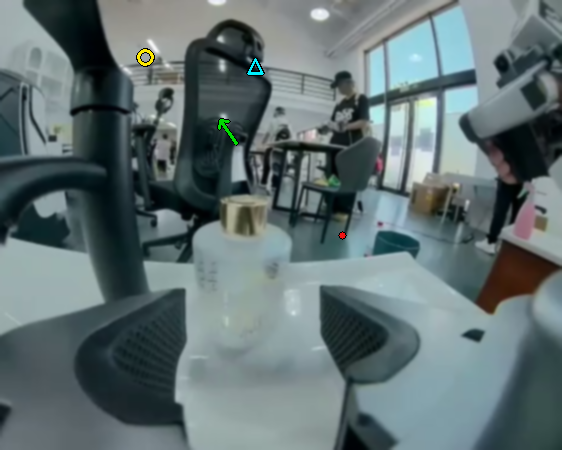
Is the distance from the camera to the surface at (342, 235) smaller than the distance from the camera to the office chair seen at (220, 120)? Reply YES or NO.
NO

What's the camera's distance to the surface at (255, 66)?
It's about 22 inches away.

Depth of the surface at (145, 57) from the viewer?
Somewhere near 125 inches.

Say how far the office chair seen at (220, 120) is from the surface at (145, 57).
About 256 inches.

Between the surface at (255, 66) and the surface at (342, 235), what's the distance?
Best guess: 55 inches.

